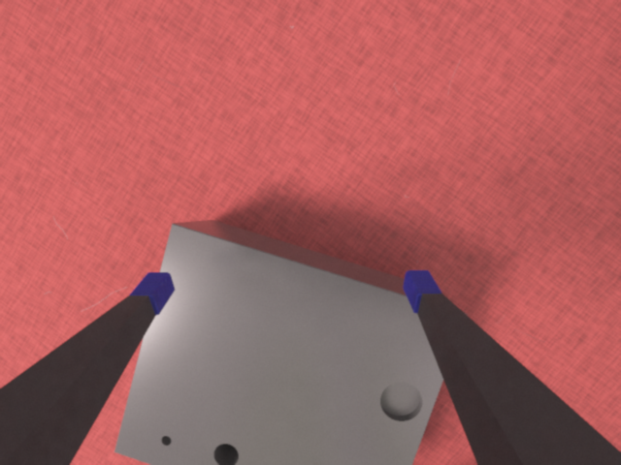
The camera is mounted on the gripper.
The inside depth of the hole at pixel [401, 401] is 0.4 cm.
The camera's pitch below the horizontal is 84°.
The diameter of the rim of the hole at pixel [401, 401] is 2.2 cm.
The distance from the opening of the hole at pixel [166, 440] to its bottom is 0.3 cm.
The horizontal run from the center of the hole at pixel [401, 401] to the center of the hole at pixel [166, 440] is 13.0 cm.
